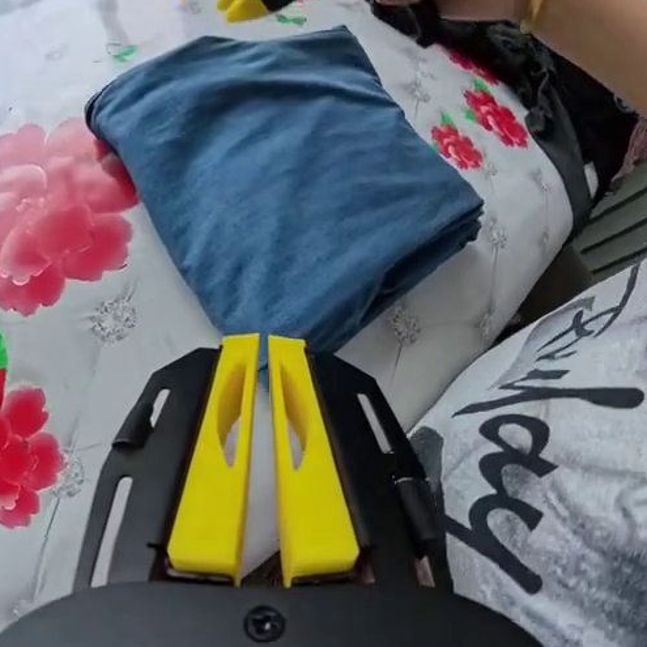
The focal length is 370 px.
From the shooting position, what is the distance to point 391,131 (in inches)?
12.81

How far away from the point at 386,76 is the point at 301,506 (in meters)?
0.570

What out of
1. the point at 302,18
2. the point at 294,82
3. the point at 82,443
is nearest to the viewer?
the point at 82,443

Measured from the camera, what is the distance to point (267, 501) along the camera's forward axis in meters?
0.260

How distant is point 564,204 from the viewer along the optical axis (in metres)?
0.528

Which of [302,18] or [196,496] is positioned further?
[302,18]

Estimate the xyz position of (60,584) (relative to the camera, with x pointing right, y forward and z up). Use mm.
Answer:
(-192, 185, -198)

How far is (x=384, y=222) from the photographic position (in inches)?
11.39

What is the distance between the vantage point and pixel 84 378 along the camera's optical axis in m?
0.242

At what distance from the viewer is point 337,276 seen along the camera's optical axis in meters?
0.272

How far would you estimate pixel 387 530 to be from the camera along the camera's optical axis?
0.218ft

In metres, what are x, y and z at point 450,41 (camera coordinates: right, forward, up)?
(0.257, 0.567, 0.533)

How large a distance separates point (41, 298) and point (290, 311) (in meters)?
0.208

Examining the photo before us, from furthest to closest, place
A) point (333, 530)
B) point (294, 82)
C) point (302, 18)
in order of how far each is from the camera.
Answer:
point (302, 18)
point (294, 82)
point (333, 530)

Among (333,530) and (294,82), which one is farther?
(294,82)

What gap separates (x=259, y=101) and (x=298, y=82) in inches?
1.73

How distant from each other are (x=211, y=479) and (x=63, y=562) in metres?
0.253

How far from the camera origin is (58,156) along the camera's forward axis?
279 mm

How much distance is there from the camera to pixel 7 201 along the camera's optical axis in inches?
9.89

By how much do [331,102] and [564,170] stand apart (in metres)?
0.489

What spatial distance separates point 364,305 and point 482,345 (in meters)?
0.176

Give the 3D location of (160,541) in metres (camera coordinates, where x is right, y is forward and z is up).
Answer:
(-0.030, 0.057, -0.041)

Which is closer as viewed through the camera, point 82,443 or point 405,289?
point 82,443
